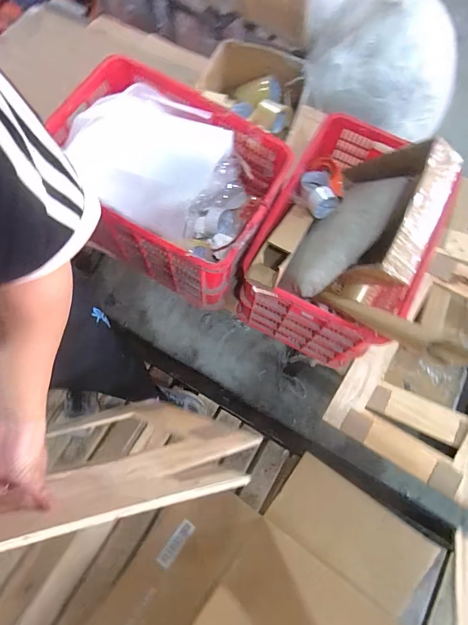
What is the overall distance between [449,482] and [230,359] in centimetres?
118.9

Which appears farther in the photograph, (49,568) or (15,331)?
(49,568)

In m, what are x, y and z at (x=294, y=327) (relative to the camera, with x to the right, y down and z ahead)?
(0.182, 0.046, 1.072)

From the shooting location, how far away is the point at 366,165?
3.566 feet

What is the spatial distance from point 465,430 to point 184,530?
968mm

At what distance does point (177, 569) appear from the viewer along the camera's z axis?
1156 millimetres

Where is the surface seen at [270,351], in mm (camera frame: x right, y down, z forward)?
(204, 216, 1995)

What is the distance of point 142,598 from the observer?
3.699 ft

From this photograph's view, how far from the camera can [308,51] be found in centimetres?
187.8

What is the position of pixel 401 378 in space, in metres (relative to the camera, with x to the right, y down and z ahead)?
(0.566, 0.224, 1.205)

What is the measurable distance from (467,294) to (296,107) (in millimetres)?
883

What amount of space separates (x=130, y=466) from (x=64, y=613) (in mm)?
980

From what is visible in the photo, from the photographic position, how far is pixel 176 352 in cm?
203.4

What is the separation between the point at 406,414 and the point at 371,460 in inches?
31.06

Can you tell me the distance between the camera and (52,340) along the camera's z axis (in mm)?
427

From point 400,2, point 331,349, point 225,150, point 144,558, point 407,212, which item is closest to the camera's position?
point 407,212

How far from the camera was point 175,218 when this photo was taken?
1.014 m

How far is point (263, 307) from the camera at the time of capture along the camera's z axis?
1.042 metres

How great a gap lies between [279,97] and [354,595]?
1776 millimetres

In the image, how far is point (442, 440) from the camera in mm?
1111

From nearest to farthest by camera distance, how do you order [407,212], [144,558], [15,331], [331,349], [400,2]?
[15,331]
[407,212]
[331,349]
[144,558]
[400,2]

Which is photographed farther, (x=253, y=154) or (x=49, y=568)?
(x=49, y=568)

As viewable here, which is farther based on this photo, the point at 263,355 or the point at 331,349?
the point at 263,355
